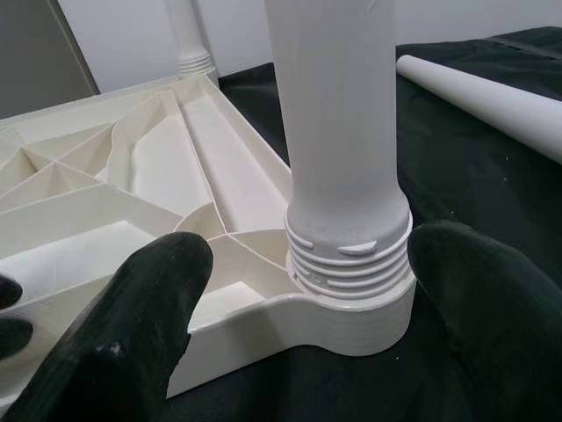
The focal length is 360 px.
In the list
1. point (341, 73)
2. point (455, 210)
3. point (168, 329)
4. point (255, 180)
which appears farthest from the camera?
point (255, 180)

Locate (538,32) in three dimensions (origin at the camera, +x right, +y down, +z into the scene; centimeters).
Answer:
(34.7, -23.0, 47.9)

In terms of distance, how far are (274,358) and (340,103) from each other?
0.10m

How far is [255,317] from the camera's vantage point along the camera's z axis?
0.433ft

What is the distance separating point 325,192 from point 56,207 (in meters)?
0.19

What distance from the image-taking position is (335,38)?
0.09 meters

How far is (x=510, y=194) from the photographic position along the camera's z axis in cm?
19.6

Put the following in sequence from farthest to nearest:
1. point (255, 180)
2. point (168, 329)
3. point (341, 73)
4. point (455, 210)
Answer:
point (255, 180) → point (455, 210) → point (341, 73) → point (168, 329)

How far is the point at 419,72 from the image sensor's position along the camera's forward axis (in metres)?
0.36

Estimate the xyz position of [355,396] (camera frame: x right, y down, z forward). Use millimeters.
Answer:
(27, 68, 125)

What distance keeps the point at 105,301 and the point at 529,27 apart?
633 mm

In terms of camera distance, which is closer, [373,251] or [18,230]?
[373,251]

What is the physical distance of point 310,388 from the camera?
0.13 meters

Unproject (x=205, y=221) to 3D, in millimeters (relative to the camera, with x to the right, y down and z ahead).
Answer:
(-40, 9, 194)

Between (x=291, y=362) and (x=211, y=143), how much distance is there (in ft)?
0.77

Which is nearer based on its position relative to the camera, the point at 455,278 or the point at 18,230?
the point at 455,278

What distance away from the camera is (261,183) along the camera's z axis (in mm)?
257

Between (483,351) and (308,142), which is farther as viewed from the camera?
(308,142)

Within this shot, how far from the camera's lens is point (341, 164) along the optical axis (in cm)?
10.7

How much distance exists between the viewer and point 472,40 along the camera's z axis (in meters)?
0.49

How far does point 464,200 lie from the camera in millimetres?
198

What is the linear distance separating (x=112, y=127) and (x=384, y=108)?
0.32m

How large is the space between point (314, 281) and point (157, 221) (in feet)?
0.40
